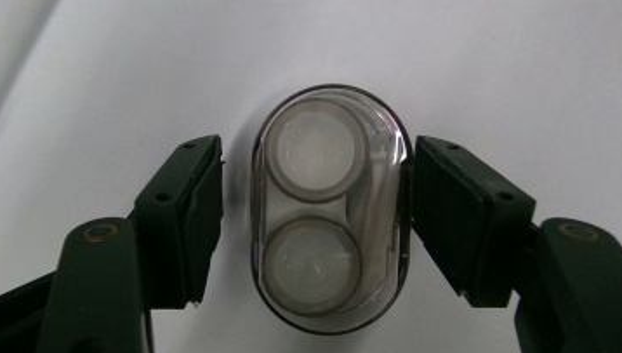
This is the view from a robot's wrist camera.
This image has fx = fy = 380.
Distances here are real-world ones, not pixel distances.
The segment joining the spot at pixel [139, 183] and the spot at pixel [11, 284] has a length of five centimetres.
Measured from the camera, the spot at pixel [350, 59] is eleven centimetres away.
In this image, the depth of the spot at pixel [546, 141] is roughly twelve centimetres.
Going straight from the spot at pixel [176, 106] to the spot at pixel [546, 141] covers eleven centimetres.
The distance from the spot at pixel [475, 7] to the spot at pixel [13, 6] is thirteen centimetres.
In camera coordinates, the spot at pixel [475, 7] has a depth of eleven centimetres.
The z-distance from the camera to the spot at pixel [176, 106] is eleven centimetres.
